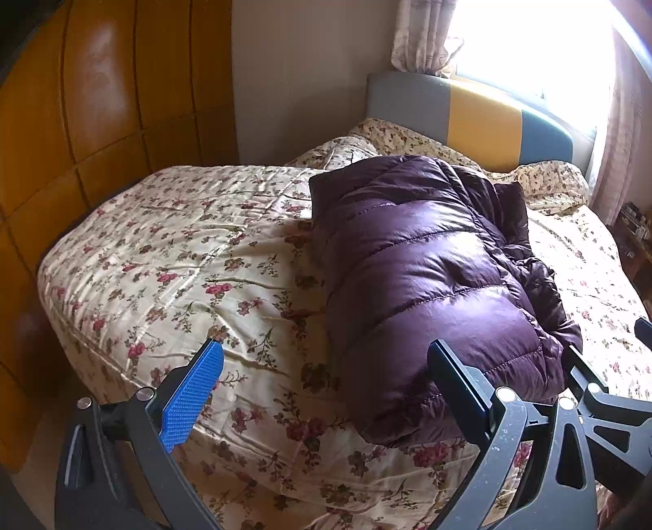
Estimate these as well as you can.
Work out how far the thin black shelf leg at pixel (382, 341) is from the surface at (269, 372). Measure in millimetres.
I can't find the thin black shelf leg in this picture.
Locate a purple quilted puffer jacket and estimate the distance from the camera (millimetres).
(428, 277), 152 mm
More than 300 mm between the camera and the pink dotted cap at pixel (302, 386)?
I can't find the pink dotted cap in this picture.
